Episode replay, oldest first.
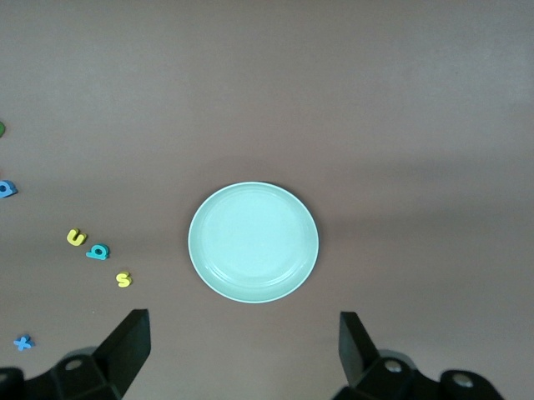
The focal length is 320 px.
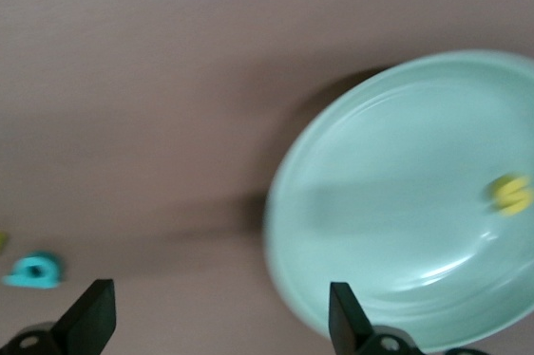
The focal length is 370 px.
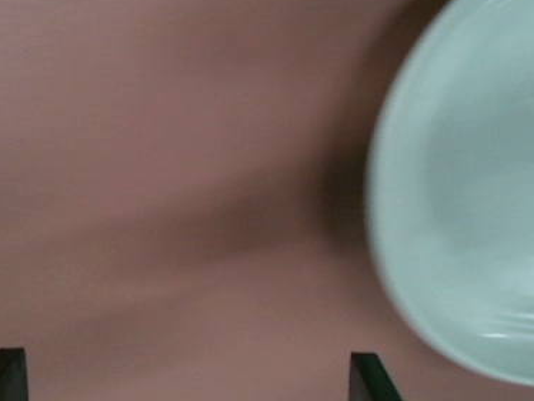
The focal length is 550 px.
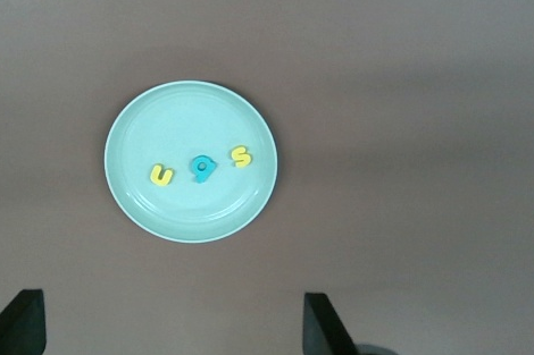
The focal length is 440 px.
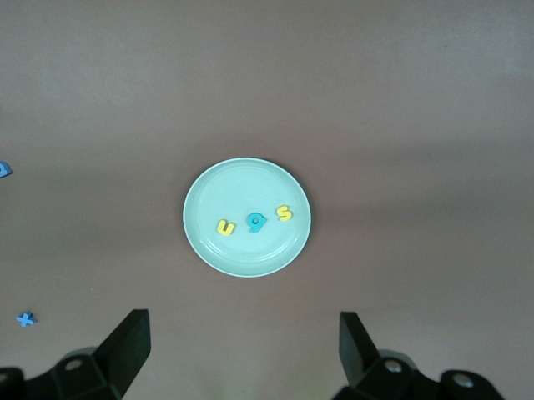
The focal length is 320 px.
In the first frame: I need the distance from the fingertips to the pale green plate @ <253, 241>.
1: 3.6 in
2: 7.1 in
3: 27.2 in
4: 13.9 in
4
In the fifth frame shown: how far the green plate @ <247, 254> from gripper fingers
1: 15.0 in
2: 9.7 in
1
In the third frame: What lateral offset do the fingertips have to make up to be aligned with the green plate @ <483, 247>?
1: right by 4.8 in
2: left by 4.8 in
1
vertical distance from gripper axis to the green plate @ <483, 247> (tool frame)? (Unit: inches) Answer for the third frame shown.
Up by 0.6 in
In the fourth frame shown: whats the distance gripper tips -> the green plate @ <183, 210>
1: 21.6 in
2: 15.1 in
2
